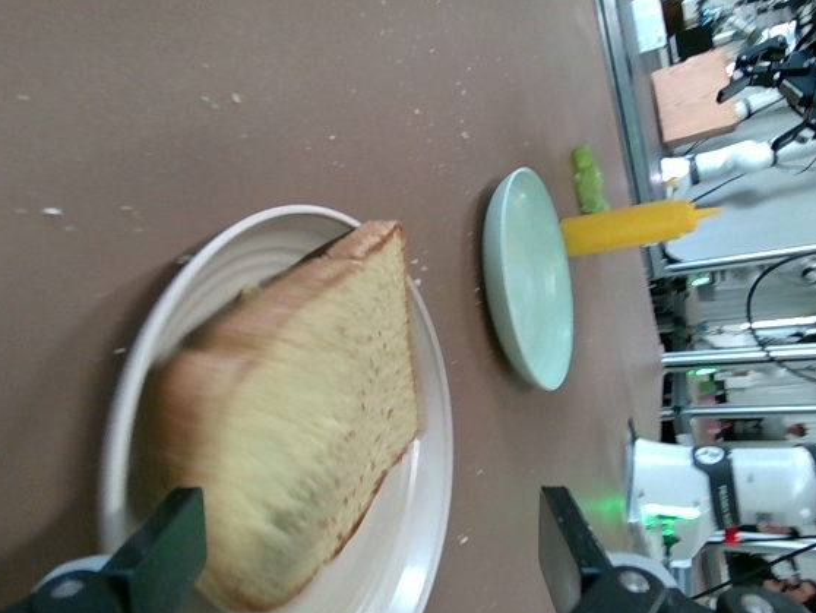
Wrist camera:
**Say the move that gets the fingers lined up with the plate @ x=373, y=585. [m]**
0.007m left, then 0.089m down

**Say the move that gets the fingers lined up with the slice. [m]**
0.034m left, then 0.015m up

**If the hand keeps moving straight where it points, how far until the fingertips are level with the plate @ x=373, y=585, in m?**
0.094m

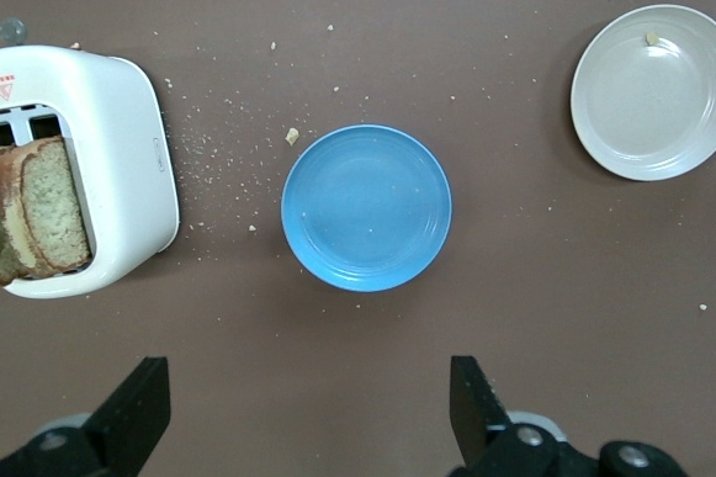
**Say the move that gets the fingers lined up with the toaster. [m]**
0.260m left, then 0.118m up

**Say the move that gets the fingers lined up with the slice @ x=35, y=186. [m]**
0.224m left, then 0.045m up

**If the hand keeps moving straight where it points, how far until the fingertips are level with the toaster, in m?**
0.243m

